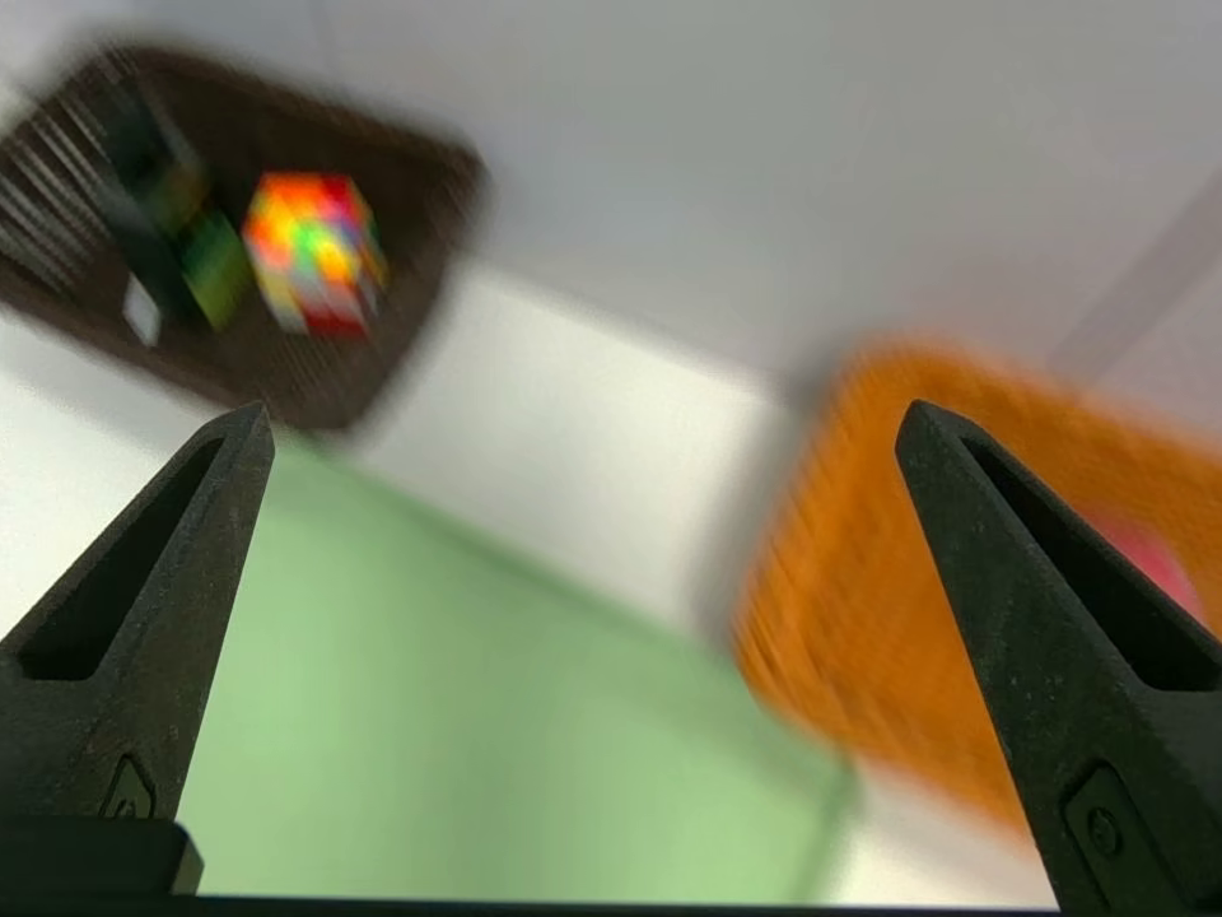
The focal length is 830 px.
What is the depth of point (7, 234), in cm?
50.2
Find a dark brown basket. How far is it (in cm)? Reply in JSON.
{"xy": [14, 240], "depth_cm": 50.6}
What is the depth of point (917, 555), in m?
0.431
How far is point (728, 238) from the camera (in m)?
0.421
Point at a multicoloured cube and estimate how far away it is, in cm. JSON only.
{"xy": [308, 224], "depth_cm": 49.5}
